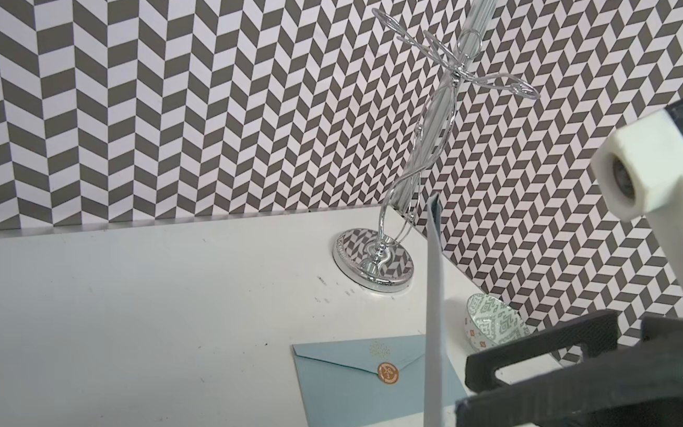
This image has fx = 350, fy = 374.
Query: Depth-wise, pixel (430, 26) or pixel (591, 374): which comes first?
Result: Pixel (591, 374), I think.
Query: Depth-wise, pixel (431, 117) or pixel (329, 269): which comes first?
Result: Pixel (329, 269), I think.
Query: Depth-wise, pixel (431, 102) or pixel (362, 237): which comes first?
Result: Pixel (362, 237), I think.
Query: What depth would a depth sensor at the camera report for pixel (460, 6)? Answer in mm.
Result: The depth is 674 mm.
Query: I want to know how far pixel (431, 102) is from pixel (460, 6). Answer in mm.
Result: Best guess: 174 mm.
